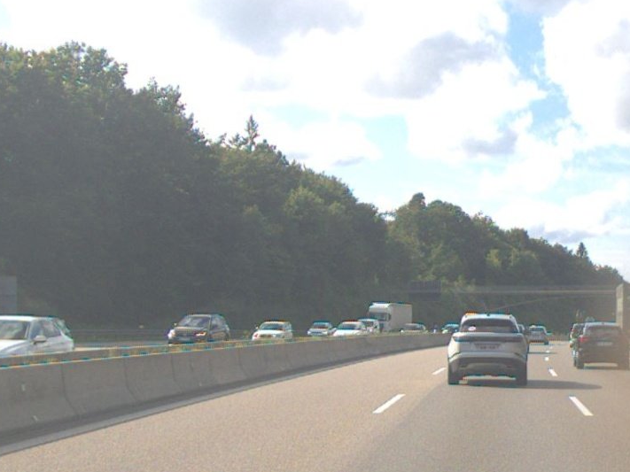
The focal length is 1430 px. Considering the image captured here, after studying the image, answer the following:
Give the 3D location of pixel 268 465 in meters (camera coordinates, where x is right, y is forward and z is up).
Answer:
(-0.49, 15.12, -2.30)

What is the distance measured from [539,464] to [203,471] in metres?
3.55

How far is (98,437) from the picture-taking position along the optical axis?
1862 cm

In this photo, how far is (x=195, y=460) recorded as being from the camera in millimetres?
15652

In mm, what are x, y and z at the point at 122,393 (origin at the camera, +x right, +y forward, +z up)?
(-3172, 24458, -2521)

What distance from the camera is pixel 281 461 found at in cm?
1561

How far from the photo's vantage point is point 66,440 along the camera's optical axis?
18550mm

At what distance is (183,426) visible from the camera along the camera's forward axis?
20640 millimetres

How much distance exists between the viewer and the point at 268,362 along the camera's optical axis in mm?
38986

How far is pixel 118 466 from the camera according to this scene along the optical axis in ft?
49.4

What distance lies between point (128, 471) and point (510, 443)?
5.29m

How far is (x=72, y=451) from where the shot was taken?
1692 cm

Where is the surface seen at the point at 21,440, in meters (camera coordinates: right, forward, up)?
(-3.62, 18.38, -2.44)

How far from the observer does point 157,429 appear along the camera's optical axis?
2016cm
